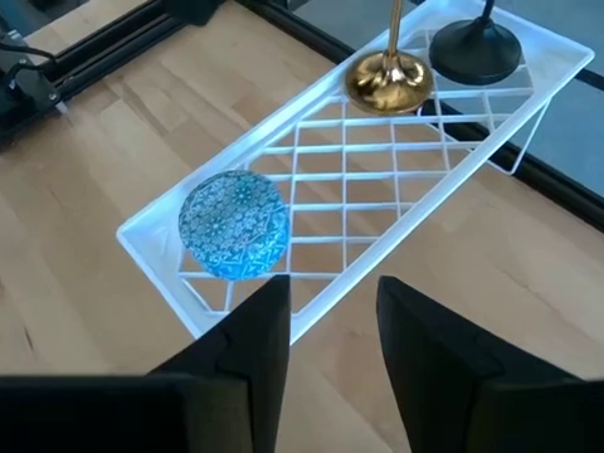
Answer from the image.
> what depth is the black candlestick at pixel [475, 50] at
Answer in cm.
30.5 centimetres
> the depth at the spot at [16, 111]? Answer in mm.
535 millimetres
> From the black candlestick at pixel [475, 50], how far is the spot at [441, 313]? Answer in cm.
28.8 centimetres
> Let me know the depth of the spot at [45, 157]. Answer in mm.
522 millimetres
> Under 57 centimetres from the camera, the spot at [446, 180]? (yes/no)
yes
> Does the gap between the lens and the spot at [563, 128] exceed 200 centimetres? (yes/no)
no
